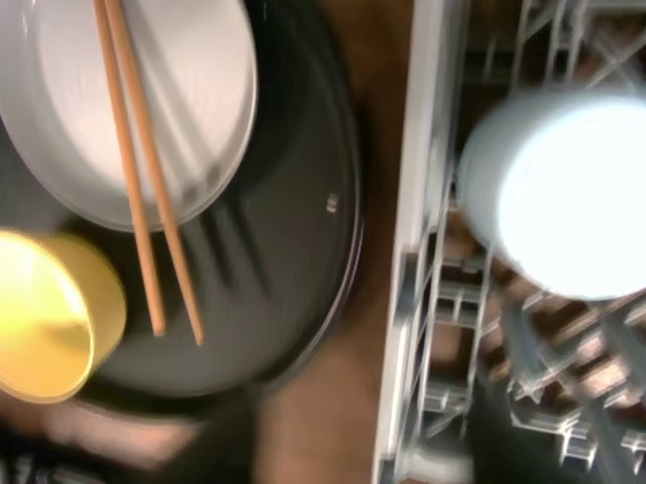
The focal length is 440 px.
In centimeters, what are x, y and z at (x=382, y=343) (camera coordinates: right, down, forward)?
(4.0, 6.7, 28.8)

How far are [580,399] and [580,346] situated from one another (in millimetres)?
35

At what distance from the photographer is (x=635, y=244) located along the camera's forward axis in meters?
0.125

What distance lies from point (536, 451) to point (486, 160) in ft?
0.647

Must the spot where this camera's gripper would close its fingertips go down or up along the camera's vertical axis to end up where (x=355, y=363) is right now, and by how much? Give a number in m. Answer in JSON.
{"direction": "down", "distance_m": 0.048}

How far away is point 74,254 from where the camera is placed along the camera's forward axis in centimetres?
31.2

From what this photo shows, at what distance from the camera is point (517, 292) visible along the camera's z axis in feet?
0.803

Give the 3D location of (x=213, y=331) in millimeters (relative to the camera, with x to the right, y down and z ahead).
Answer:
(-79, 65, 324)

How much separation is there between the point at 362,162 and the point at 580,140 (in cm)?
14.2

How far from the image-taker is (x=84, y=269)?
0.306 m

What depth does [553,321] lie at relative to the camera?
24.2 centimetres

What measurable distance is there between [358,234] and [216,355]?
151mm

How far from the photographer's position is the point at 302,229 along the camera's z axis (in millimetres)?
283

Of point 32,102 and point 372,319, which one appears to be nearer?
point 372,319

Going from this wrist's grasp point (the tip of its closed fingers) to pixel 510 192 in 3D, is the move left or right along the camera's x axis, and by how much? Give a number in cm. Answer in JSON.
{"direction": "right", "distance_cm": 5.2}

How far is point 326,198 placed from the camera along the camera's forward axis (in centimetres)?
27.2

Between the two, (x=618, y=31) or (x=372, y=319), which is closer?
(x=618, y=31)

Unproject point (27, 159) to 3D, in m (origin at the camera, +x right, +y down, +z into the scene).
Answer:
(-0.197, -0.056, 0.308)

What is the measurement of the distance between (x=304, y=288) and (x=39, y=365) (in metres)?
0.218

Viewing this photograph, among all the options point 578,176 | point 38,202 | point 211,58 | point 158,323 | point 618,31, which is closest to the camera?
point 578,176

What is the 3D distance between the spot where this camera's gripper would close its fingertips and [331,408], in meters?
0.233

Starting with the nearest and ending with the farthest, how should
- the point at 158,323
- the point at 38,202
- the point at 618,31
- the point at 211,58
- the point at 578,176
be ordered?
the point at 578,176 < the point at 618,31 < the point at 211,58 < the point at 158,323 < the point at 38,202

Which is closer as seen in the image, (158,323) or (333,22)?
(333,22)

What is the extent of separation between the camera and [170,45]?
0.906ft

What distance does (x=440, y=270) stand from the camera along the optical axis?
0.827ft

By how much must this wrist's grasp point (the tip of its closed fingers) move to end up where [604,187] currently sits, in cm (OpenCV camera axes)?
(7.6, -5.1, 2.9)

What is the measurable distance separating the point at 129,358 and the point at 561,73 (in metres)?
0.354
